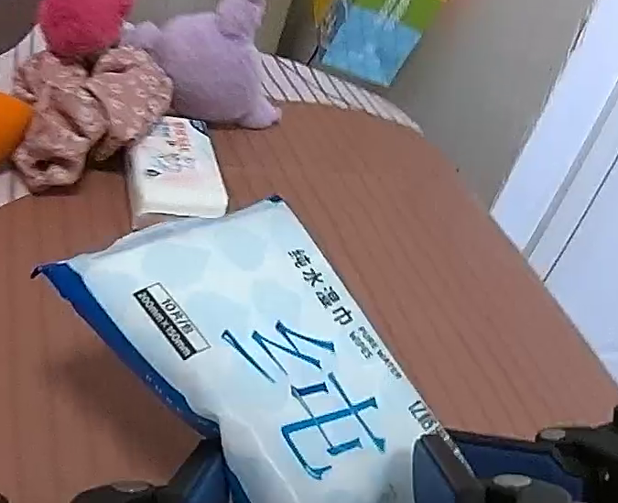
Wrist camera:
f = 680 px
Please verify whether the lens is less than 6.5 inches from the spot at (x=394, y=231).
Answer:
nope
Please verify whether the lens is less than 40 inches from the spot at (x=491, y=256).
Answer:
yep
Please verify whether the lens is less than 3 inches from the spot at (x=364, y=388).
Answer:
nope
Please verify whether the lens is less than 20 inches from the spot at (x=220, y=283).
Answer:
yep
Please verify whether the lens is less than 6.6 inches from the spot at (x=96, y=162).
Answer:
nope
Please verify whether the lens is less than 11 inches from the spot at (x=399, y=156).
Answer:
nope
